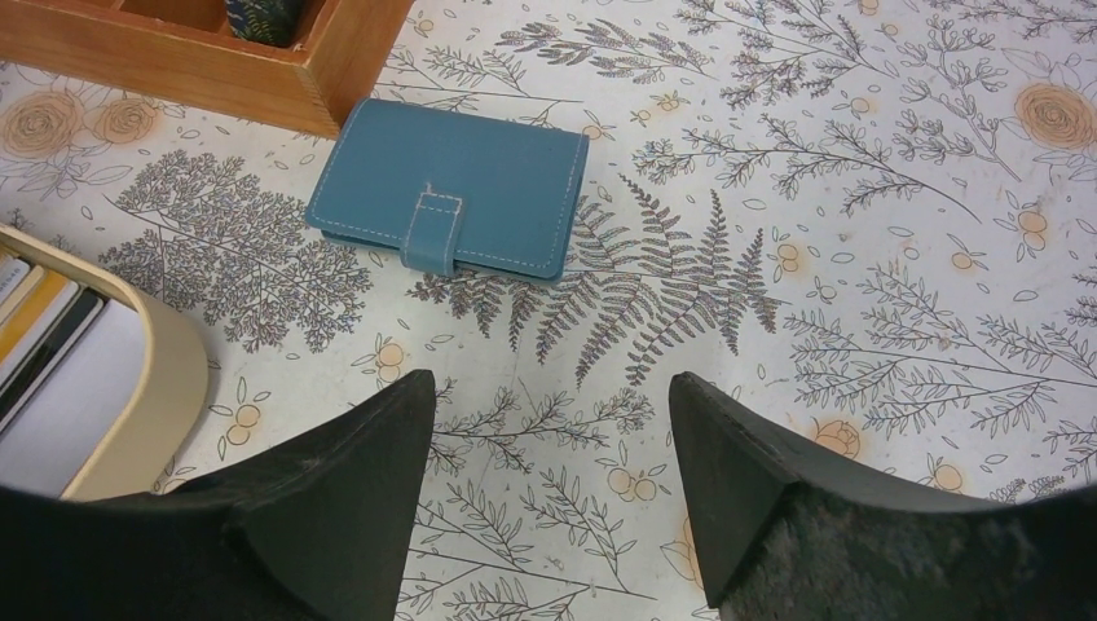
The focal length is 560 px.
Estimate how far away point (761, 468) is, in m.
0.08
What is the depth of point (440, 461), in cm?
21.7
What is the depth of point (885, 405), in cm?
22.6
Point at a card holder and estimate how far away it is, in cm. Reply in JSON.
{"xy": [446, 188], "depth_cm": 22.9}
